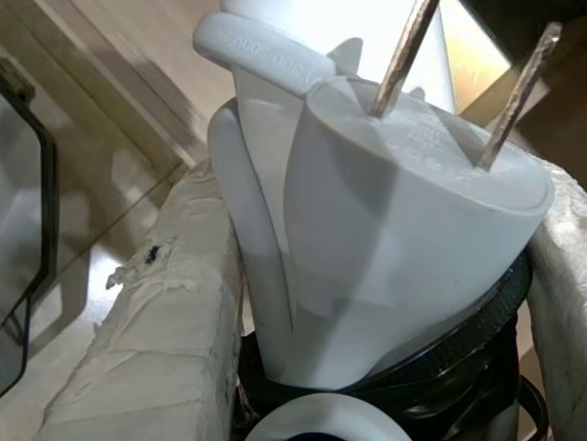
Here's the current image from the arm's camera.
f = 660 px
camera-to-pixel (95, 276) distance (metres) = 0.954
pixel (6, 32) camera distance (metres) = 0.927
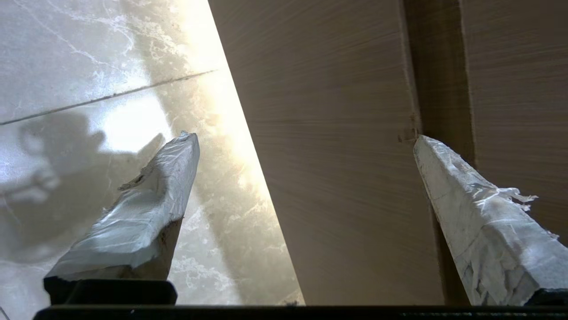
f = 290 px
camera-to-pixel (534, 39) distance (metres) = 0.118
pixel (427, 78) camera distance (metres) = 0.163
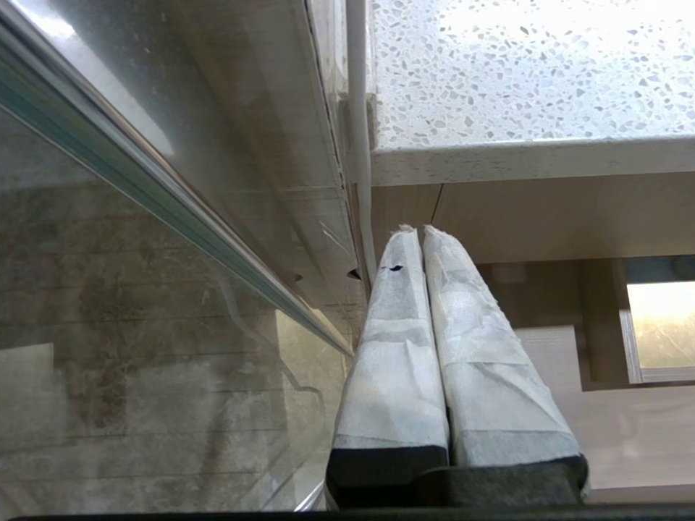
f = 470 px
camera-to-pixel (264, 456) distance (metres) = 0.933
pixel (162, 393) camera distance (metres) = 0.980
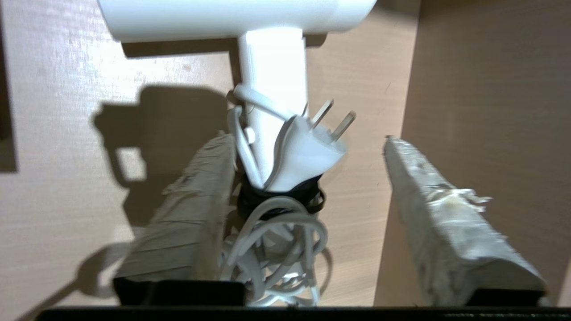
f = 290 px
camera-to-pixel (476, 19) distance (metres) = 0.278
pixel (363, 300) camera distance (metres) = 0.437
